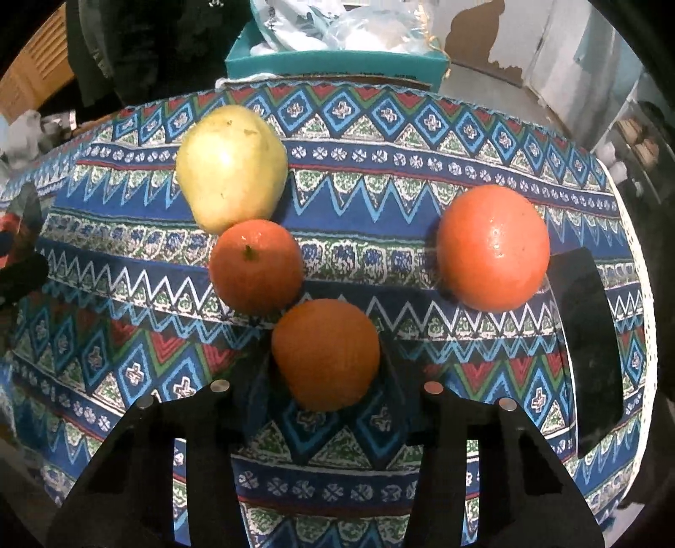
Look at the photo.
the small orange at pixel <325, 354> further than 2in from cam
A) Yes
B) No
A
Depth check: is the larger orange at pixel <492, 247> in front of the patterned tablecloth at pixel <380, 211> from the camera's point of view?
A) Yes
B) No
A
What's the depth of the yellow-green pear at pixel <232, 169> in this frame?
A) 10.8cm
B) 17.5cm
A
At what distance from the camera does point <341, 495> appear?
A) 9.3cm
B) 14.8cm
A
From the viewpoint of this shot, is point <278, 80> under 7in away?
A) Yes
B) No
B
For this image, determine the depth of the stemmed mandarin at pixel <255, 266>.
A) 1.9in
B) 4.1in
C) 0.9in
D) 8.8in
B
